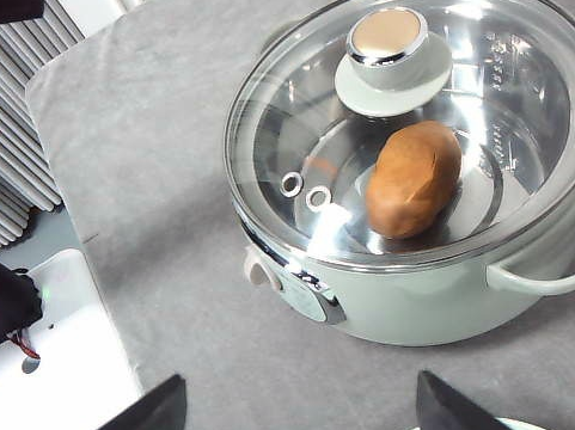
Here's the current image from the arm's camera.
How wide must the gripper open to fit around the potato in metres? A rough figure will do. 0.06 meters
